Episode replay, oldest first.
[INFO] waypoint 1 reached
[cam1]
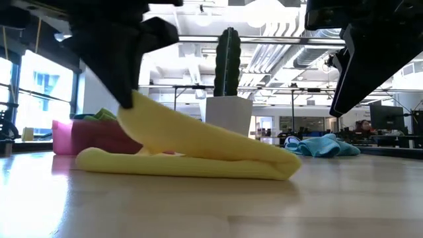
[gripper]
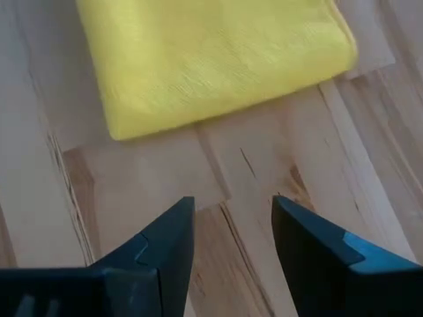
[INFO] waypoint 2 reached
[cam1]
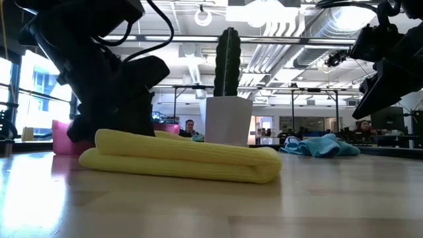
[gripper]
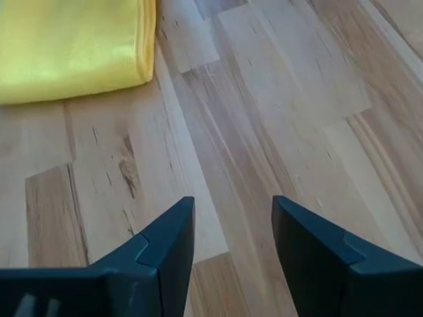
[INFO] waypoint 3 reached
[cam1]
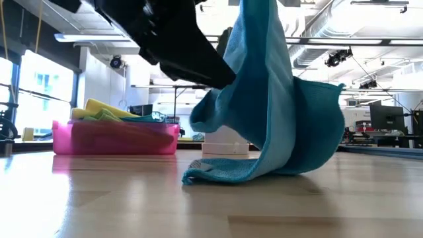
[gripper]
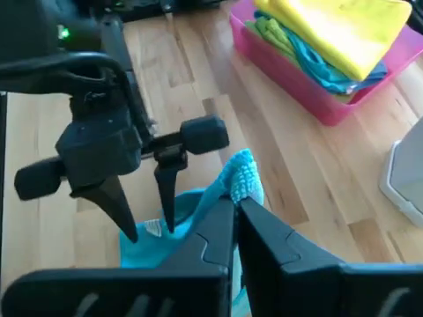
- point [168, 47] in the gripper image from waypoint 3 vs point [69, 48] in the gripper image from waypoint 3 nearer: point [69, 48] in the gripper image from waypoint 3
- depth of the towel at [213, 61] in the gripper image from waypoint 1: 16 cm
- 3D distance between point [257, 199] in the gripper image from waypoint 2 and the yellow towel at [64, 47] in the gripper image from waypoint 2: 19 cm
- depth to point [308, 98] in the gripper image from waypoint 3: 43 cm
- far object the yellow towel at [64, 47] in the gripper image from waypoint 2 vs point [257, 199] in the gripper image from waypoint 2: the yellow towel at [64, 47] in the gripper image from waypoint 2
